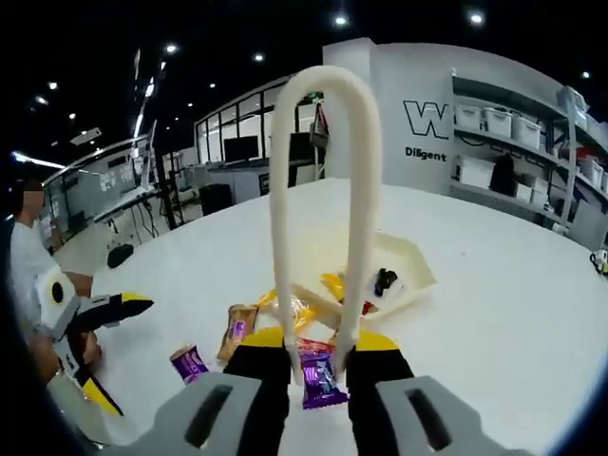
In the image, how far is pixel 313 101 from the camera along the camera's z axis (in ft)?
9.658

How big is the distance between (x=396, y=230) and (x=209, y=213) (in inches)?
102.90

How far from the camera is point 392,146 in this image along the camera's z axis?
2.235 metres

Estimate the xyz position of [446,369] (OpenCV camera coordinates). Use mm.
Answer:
(140, 139, 143)

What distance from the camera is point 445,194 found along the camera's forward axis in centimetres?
207.1

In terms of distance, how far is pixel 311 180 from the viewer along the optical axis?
2.595 meters

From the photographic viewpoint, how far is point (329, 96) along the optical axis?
7.017 feet

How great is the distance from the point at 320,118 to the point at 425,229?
92.59 inches

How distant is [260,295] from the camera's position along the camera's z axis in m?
0.270

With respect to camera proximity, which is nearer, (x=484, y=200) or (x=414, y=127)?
(x=484, y=200)

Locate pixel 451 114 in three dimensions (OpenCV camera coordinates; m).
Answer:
(1.239, -1.113, 1.235)

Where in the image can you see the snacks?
(318, 378)

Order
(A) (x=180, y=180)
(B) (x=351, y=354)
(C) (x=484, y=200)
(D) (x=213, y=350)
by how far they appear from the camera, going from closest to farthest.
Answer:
(B) (x=351, y=354), (D) (x=213, y=350), (C) (x=484, y=200), (A) (x=180, y=180)

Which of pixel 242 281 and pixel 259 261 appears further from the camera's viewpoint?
pixel 259 261

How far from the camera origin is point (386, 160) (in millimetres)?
2362

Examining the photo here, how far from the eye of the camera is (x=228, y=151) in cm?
236.9

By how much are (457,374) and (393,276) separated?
157mm

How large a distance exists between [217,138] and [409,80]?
4877 millimetres
